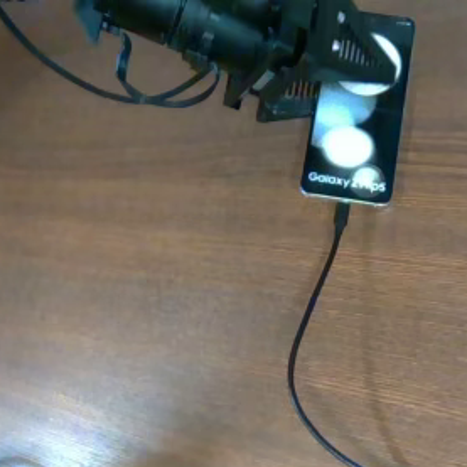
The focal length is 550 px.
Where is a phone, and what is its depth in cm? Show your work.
Pixel: (351, 157)
Edges: (318, 101), (401, 113)
Size in pixels = sqrt((401 - 318)^2 + (113 - 101)^2) = 84 px
Real size ≈ 7.2 cm
Depth = focal length * real size / size in pixels = 550 * 7.2 / 84 = 47.1 cm
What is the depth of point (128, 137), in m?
0.56
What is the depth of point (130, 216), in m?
0.53
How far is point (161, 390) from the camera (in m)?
0.47
